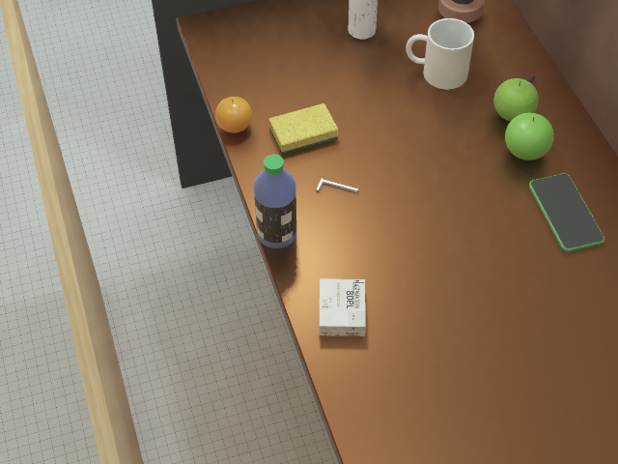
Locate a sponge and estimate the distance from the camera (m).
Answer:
(303, 129), 1.815 m

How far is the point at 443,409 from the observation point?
1.513 metres

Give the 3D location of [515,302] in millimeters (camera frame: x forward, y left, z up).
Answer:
(1626, -322, -109)

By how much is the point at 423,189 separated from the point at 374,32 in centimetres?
39.0

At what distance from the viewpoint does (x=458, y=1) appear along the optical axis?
1.998 metres

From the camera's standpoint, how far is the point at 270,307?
257.5 cm

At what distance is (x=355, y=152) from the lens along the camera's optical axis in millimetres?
1818

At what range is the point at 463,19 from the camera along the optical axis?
2007mm

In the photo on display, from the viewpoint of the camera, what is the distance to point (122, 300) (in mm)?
2591

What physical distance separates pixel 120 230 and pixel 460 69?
1179 mm

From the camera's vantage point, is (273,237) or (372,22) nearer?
(273,237)

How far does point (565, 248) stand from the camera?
1680 millimetres

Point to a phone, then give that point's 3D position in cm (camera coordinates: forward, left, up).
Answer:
[566,213], at (172.3, -42.6, 3.1)

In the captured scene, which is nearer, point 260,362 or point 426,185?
point 426,185

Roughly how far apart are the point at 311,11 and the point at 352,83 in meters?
0.216

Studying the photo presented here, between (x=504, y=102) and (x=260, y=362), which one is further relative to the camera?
(x=260, y=362)

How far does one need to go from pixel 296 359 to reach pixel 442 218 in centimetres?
86.3

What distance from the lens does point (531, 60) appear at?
6.418 feet

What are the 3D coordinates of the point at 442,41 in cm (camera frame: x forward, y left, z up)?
(192.2, -24.7, 35.2)
